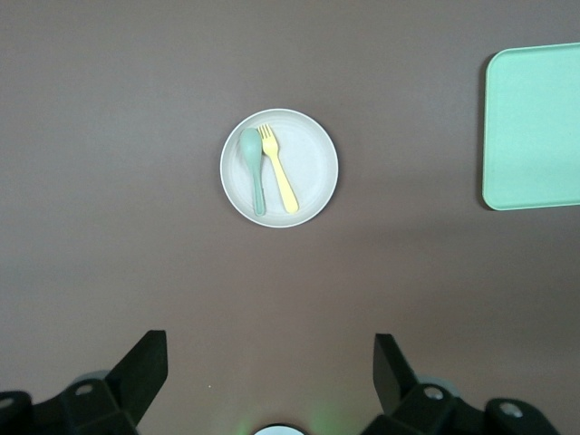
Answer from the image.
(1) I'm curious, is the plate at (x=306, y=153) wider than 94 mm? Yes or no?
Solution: yes
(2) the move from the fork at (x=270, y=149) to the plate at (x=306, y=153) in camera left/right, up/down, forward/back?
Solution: right: 62 mm / down: 5 mm / forward: 12 mm
